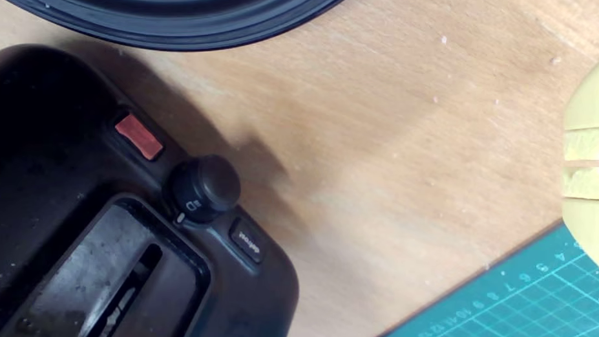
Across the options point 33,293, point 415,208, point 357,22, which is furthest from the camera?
point 415,208

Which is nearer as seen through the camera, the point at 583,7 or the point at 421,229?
the point at 583,7

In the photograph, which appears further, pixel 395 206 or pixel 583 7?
pixel 395 206

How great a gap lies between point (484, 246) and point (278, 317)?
13.1 cm

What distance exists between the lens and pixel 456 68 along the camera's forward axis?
227 mm

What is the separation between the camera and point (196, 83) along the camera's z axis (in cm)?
27.7

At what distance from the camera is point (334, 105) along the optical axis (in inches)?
10.19

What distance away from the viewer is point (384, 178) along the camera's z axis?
28.0 cm

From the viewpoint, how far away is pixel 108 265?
0.201m

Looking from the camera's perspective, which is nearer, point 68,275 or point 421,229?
point 68,275

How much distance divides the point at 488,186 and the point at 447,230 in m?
0.042

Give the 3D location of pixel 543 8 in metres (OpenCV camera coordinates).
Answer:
(0.101, -0.066, 0.200)

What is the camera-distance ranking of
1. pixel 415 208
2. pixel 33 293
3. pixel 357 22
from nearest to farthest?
pixel 33 293 → pixel 357 22 → pixel 415 208

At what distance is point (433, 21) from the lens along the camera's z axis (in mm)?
216

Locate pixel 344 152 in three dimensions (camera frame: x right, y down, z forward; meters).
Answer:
(0.026, -0.009, 0.276)

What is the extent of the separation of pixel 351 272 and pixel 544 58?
193 millimetres

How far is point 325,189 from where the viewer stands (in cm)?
29.9

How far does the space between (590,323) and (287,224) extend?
0.660 feet

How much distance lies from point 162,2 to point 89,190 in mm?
93

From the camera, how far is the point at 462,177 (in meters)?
0.264

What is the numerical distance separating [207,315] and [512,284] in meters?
0.191

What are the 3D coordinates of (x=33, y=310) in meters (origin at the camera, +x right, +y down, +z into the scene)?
(-0.095, 0.050, 0.171)

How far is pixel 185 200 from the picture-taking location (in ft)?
0.778
